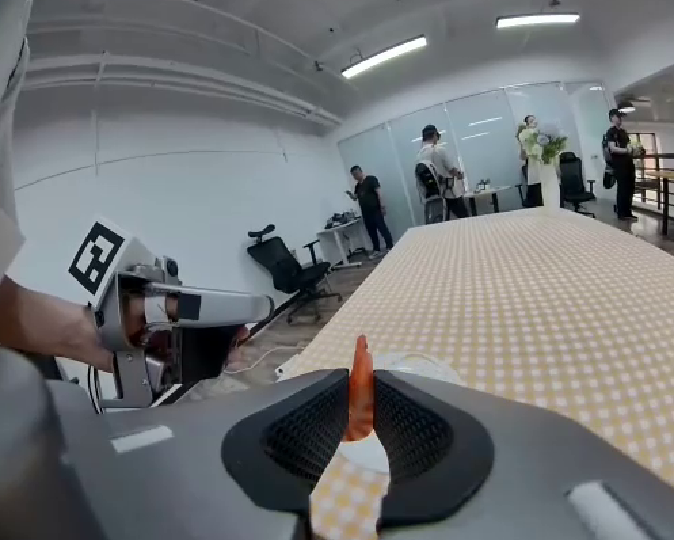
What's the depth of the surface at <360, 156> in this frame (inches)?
145 in.
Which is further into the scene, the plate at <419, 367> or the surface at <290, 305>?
The surface at <290, 305>.
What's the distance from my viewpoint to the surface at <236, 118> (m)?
2.29 m.
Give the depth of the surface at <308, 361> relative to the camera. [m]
0.34 m.
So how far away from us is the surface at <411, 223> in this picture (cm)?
372 cm.
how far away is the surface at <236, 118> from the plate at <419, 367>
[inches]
131 in.
